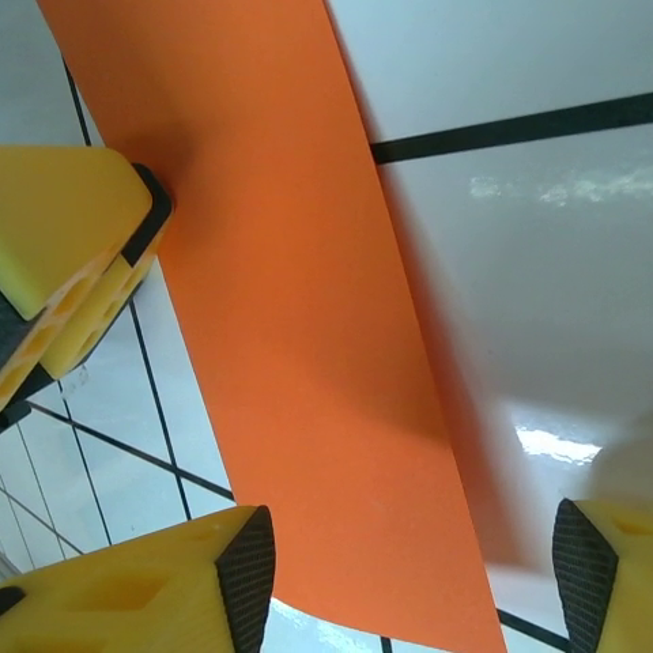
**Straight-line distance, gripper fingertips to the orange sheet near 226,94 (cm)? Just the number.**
10.3

